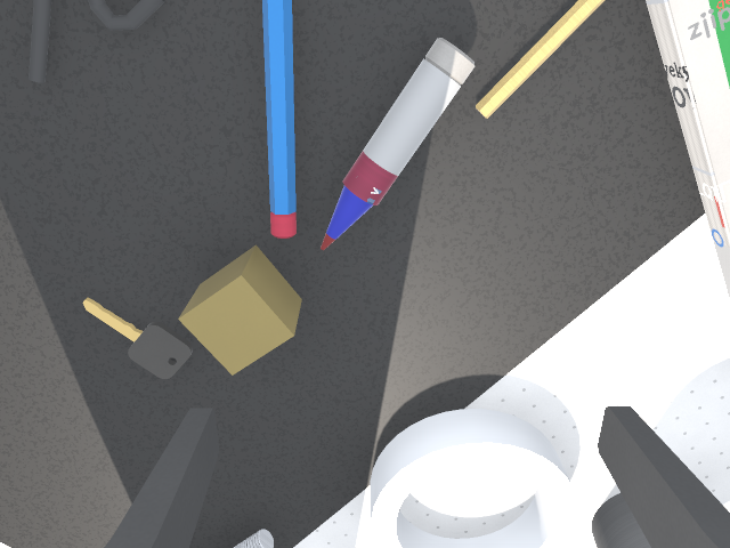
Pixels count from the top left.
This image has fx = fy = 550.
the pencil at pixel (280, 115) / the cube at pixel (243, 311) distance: 74 mm.
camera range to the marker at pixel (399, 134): 197 mm.
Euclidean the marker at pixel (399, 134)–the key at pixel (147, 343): 146 mm.
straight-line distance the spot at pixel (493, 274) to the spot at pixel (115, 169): 162 mm.
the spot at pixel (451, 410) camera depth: 267 mm.
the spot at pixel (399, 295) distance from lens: 241 mm.
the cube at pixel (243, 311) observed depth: 208 mm.
